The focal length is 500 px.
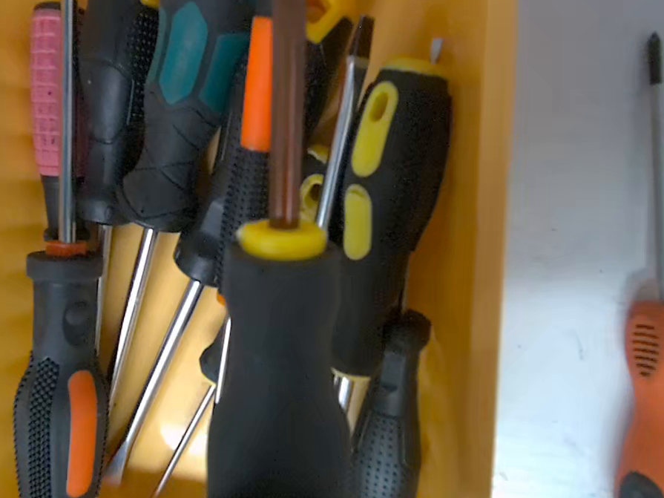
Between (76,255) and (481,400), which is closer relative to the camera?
(481,400)

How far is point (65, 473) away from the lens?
157 millimetres

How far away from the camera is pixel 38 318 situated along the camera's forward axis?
0.510 ft

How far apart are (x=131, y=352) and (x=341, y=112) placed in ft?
0.389

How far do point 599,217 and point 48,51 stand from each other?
18.5cm

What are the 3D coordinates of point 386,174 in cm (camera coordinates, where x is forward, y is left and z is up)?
(13.3, -1.3, 1.8)

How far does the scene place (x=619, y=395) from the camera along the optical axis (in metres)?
0.171

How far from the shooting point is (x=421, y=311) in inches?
5.82

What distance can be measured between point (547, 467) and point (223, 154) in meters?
0.142

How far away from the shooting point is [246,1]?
0.463ft

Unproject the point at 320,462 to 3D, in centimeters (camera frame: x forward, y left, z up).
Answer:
(7.4, 0.2, -2.9)

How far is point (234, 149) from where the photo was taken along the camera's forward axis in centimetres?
14.8

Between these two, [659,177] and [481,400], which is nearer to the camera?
[481,400]

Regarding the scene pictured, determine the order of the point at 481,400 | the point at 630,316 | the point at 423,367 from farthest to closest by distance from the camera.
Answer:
1. the point at 630,316
2. the point at 423,367
3. the point at 481,400

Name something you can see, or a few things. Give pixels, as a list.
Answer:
- black-and-yellow screwdriver (280,357)

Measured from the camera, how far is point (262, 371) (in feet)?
0.237

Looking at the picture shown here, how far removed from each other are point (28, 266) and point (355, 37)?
124 millimetres

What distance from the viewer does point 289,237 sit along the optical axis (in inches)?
2.88
